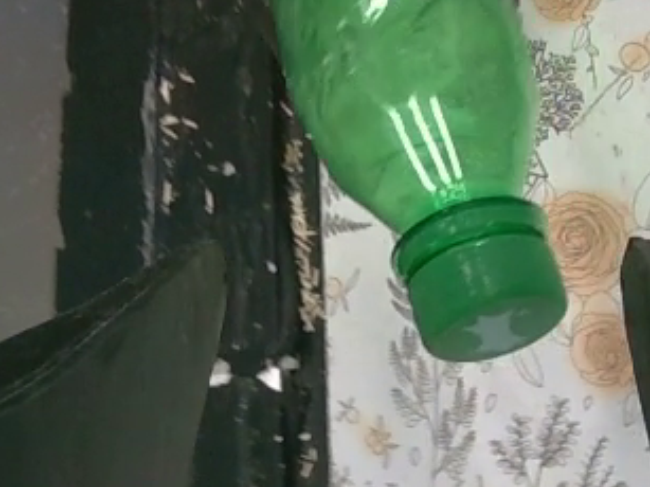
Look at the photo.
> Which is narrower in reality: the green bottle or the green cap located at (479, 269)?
The green cap
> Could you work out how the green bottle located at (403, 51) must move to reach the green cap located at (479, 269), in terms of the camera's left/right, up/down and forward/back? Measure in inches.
Right by 0.6 in, down by 1.6 in, back by 0.7 in
